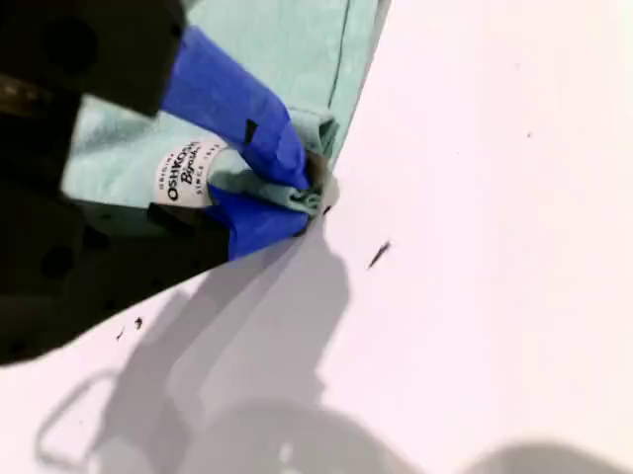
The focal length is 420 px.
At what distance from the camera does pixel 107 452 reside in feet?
0.386

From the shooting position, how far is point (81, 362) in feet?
0.438

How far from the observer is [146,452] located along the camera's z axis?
0.373 feet

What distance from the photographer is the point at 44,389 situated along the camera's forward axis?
0.441 ft

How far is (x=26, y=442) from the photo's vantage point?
129 millimetres

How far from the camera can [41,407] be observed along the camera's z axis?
13.2 cm

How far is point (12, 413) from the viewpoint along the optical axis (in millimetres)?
135

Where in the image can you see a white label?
[186, 177]
